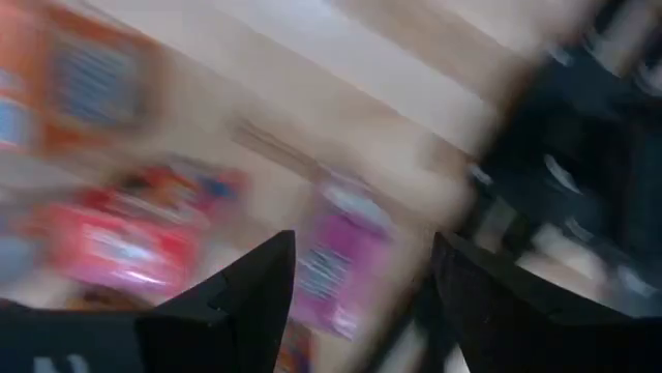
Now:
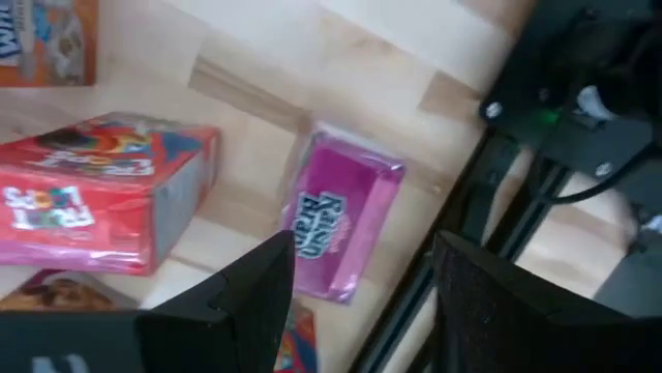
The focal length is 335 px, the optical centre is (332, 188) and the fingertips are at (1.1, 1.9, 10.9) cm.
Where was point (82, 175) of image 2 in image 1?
[144, 218]
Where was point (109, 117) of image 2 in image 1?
[160, 159]
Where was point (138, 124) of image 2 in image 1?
[184, 170]
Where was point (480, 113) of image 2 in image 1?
[469, 176]
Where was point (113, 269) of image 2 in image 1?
[152, 289]
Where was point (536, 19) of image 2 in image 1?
[524, 108]
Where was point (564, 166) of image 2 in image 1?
[537, 220]
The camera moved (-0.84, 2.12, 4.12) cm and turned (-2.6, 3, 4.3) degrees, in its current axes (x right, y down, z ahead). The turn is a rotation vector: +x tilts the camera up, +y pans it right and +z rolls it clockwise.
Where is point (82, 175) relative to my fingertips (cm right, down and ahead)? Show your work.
Match in image 1: (144, 218)
Lens distortion: small
Without the rotation = (144, 218) rotated by (2.6, -3, -4.3) degrees = (123, 218)
Shift in y = 218 - 175 = 43 px
Pixels from centre = 218 - 188 = 30 px
Depth = (focal length * move down - pixels from centre * move ahead) / shift = (335 * 2.12 - 30 * 4.12) / 43 = (710.2 - 123.6) / 43 = 586.6 / 43 = 13.6 cm
Right of the camera ≈ -10.3 cm
Down from the camera ≈ -0.5 cm
Offset = (right, down, depth) - fingertips = (-10.3, -0.5, 13.6) - (1.1, 1.9, 10.9) = (-11.4, -2.4, 2.7) cm
Between the fingers? no
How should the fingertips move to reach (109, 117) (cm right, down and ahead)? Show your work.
Match in image 1: (160, 159)
Lens distortion: small
Without the rotation = (160, 159) rotated by (2.6, -3, -4.3) degrees = (134, 157)
Shift in y = 157 - 117 = 40 px
Pixels from centre = 157 - 188 = -31 px
Depth = (focal length * move down - pixels from centre * move ahead) / shift = (335 * 2.12 - (-31) * 4.12) / 40 = (710.2 - (-127.72)) / 40 = 837.92 / 40 = 20.9 cm
Right of the camera ≈ -14.1 cm
Down from the camera ≈ -4.5 cm
Offset = (right, down, depth) - fingertips = (-14.1, -4.5, 20.9) - (1.1, 1.9, 10.9) = (-15.2, -6.4, 10.0) cm
Between the fingers? no
